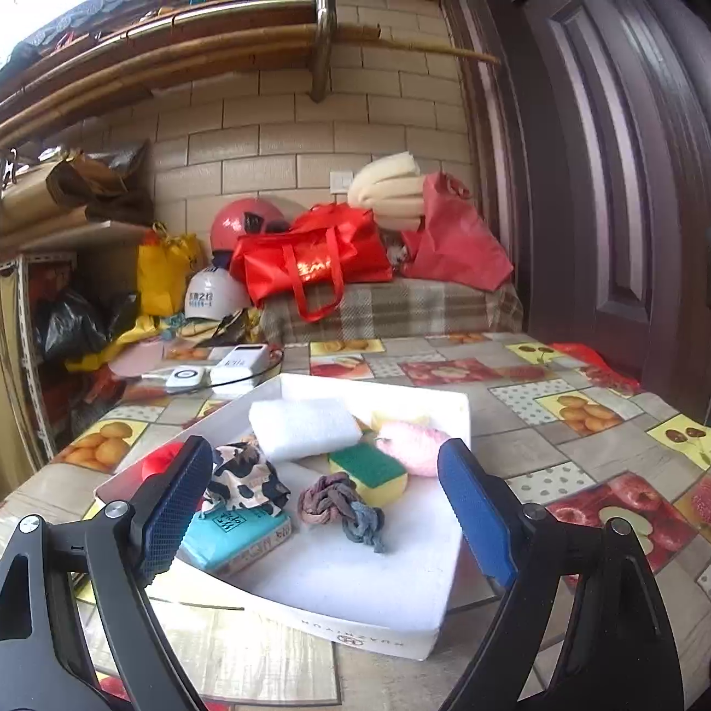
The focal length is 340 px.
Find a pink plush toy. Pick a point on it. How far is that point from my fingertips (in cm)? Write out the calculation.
Where the fingertips would meet: pixel (323, 446), depth: about 13.1 cm
Pink plush toy: pixel (415, 445), depth: about 26.4 cm
Ahead = object depth - fingertip depth = 26.4 - 13.1 = 13.3 cm
Right of the fingertips: about 7.6 cm
Down from the fingertips: about 3.7 cm
Total distance = sqrt(ahead^2 + right^2 + down^2) = sqrt(13.3^2 + 7.6^2 + 3.7^2) = 15.8 cm
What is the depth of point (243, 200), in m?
0.920
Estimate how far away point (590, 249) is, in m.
0.714
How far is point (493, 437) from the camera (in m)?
0.342
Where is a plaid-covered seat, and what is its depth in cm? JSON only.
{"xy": [400, 307], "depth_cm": 86.0}
